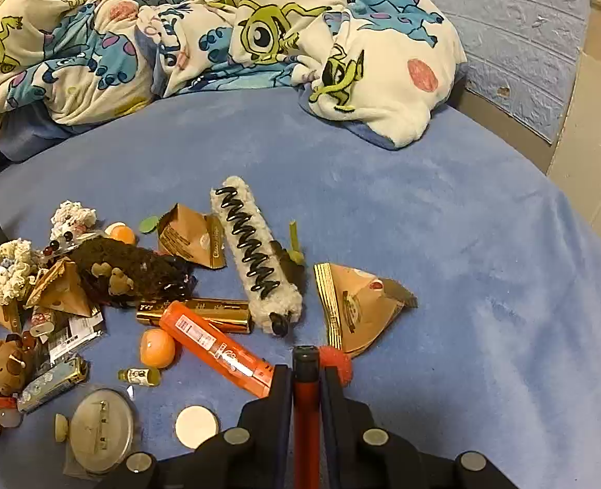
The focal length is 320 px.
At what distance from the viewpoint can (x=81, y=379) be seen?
163 mm

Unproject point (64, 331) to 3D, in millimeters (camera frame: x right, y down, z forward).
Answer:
(-185, 60, 192)

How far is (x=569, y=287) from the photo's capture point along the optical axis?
18.2 centimetres

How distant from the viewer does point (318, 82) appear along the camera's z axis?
16.32 inches

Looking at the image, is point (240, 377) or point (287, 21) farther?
point (287, 21)

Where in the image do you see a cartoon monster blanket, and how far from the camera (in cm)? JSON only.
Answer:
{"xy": [186, 35], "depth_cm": 54.4}

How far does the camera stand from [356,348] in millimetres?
165

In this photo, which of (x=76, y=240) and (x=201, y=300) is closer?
(x=201, y=300)

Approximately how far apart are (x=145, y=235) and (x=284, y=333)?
17.6cm

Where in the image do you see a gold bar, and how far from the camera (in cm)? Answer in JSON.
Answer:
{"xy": [205, 315], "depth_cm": 18.7}

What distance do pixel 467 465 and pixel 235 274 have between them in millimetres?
192

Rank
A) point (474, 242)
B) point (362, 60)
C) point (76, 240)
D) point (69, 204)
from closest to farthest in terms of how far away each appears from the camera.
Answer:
point (474, 242)
point (76, 240)
point (69, 204)
point (362, 60)

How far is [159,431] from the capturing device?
145mm

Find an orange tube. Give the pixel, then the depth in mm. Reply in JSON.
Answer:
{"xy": [217, 348], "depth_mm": 167}

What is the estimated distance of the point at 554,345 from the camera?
155 mm

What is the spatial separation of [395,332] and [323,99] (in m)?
0.29

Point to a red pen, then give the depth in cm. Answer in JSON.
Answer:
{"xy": [306, 444], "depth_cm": 10.6}

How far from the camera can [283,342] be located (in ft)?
0.60

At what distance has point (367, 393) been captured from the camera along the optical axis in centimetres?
15.6

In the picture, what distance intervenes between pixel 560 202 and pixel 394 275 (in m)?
0.23

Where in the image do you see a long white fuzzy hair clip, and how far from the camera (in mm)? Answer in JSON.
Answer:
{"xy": [257, 268], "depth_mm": 193}

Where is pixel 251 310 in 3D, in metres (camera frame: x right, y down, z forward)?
(-0.028, 0.038, 0.179)

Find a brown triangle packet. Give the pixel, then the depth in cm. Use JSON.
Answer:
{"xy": [362, 309], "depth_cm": 15.6}
